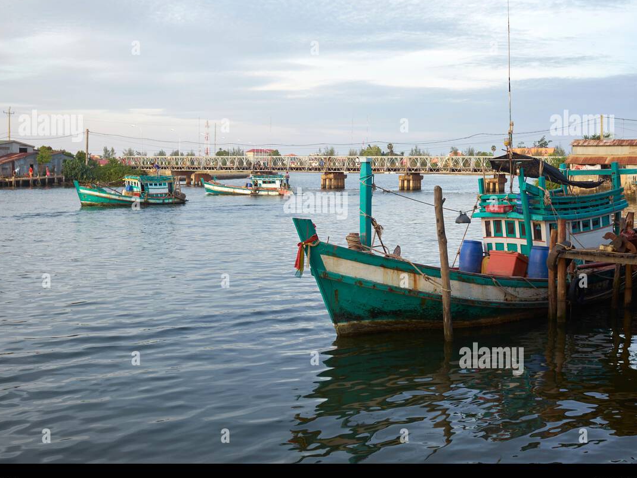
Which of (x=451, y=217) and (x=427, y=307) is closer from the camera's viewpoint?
(x=427, y=307)

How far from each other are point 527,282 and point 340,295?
19.8 feet

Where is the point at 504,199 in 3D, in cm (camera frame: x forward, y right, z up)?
(2027, 602, 127)

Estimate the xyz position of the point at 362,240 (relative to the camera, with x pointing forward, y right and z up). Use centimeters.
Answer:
(1770, 125, -5)

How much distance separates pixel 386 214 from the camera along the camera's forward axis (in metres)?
71.9

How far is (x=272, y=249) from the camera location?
36.9 metres

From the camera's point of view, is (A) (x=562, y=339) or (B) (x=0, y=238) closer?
(A) (x=562, y=339)

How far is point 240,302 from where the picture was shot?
21.6 m

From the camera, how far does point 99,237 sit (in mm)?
42088

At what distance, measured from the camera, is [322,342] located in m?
17.0

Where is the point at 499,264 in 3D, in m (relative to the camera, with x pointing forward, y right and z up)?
(19.35, 5.57, -0.79)

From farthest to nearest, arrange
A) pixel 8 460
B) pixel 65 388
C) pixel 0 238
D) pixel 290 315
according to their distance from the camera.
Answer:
pixel 0 238
pixel 290 315
pixel 65 388
pixel 8 460

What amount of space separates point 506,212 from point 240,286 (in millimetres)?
10541

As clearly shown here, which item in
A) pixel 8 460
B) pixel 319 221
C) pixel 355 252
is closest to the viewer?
pixel 8 460

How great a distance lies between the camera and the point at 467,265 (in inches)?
759

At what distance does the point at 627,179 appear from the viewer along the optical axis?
65.3m

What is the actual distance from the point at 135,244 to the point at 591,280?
26.7m

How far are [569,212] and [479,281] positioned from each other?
561 centimetres

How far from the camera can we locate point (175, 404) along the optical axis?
12.3 meters

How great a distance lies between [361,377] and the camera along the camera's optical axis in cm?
1428

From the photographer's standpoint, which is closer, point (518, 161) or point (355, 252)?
point (355, 252)

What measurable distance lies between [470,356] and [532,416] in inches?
154
